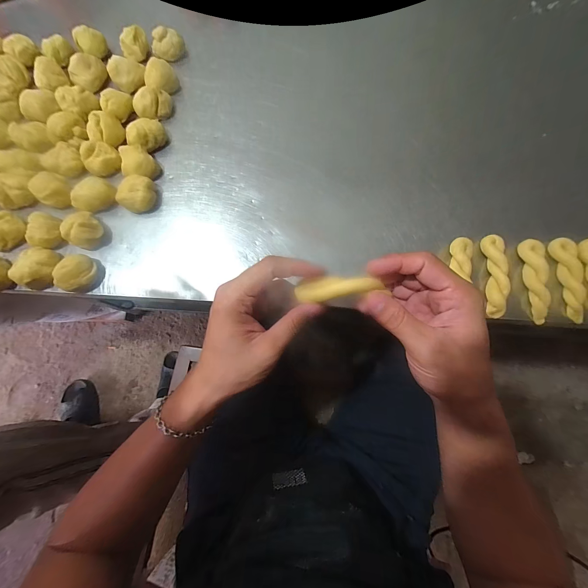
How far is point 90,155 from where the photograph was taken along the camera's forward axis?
0.345m

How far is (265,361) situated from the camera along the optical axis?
234mm

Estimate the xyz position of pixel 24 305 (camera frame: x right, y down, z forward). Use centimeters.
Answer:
(-73.6, 3.0, 74.3)

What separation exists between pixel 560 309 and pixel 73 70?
0.706m

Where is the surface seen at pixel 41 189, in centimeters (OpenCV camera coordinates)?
(-30.2, -12.5, 32.5)

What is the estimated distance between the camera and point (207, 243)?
0.343 metres

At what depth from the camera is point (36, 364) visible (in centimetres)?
104.4

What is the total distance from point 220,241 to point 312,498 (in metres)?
0.377

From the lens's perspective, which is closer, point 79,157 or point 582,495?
point 79,157

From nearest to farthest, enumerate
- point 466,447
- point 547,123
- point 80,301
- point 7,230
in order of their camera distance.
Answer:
point 466,447, point 7,230, point 547,123, point 80,301

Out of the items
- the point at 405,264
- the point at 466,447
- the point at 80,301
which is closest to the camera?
the point at 405,264

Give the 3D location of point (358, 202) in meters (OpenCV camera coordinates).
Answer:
(0.085, -0.122, 0.360)

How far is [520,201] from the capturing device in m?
0.360

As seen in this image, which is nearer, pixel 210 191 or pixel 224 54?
pixel 210 191

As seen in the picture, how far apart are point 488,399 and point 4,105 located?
0.664 m

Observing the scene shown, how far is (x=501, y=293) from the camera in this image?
1.041ft

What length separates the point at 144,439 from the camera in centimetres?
28.4

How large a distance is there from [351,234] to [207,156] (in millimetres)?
225

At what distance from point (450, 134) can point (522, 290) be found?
0.243 m

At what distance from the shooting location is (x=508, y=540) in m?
0.247

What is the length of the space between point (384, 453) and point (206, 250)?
42.1 cm

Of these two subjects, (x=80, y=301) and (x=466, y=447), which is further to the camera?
(x=80, y=301)

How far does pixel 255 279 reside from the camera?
226mm
